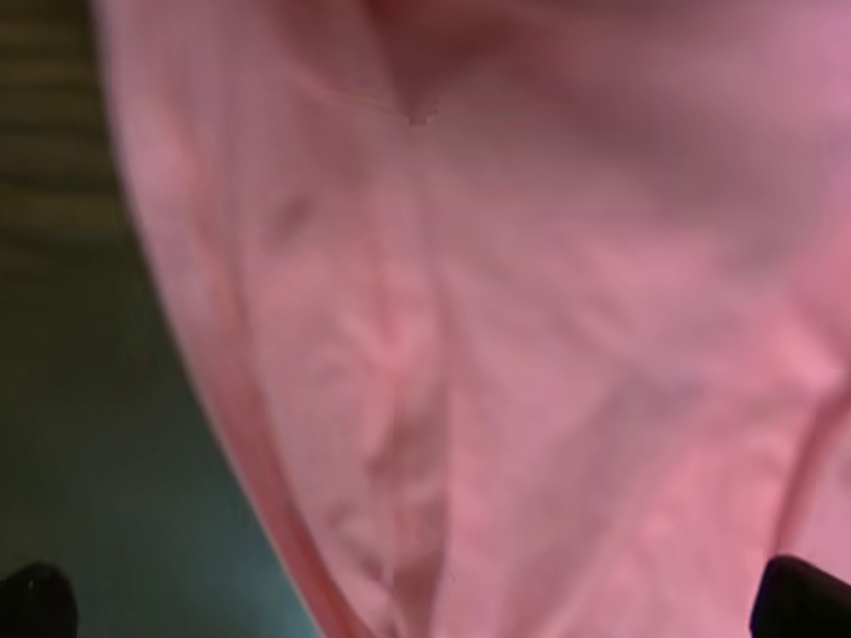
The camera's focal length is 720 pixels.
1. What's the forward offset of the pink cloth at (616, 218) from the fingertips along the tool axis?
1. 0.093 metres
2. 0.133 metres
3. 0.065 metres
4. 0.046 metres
2
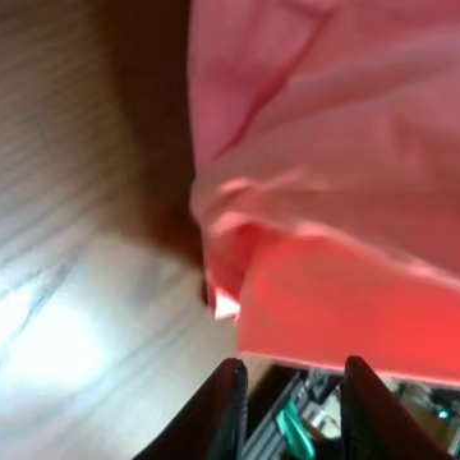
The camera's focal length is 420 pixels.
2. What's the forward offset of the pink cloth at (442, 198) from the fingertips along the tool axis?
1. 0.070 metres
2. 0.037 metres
1
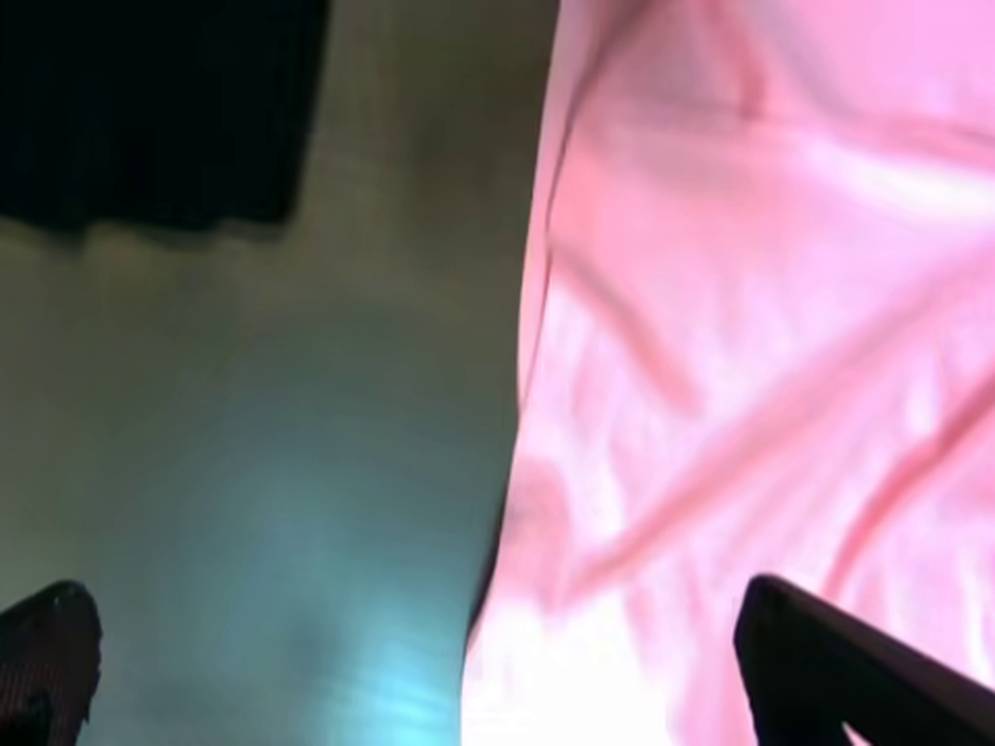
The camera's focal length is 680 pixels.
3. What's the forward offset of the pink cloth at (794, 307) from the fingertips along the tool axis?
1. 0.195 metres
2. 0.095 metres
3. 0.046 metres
1
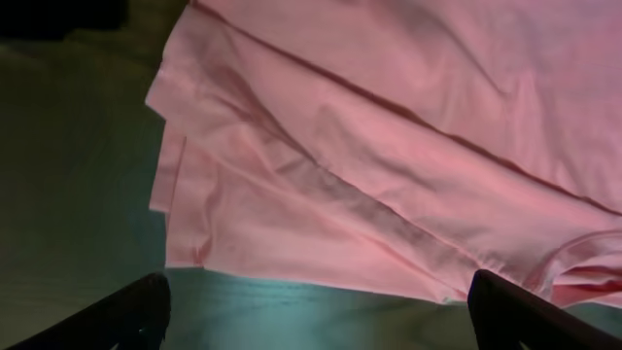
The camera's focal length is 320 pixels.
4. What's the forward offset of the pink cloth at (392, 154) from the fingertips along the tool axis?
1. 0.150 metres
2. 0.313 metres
1
